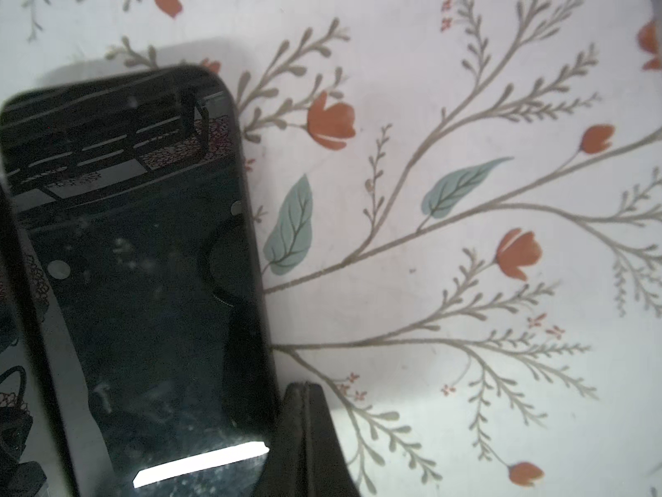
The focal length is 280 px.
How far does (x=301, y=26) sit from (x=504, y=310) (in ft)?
0.365

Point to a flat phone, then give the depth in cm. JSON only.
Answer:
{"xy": [151, 280], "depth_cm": 8.0}

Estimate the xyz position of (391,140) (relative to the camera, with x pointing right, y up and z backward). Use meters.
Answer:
(0.019, 0.033, -0.092)

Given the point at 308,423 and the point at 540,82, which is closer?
the point at 308,423

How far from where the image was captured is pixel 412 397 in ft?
0.336

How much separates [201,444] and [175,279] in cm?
5.2

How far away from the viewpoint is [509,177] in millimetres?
97

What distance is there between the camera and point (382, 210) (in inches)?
3.72

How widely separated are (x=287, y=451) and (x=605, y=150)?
129 mm

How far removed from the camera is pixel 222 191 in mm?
80

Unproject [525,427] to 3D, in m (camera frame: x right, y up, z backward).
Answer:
(0.068, -0.059, -0.107)

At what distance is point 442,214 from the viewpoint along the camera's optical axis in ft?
0.317

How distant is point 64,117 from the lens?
0.071 meters

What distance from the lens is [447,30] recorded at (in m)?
0.090

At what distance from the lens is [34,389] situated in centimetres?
7.9

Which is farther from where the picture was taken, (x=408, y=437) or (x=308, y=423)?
(x=408, y=437)

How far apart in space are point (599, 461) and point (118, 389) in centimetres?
16.7
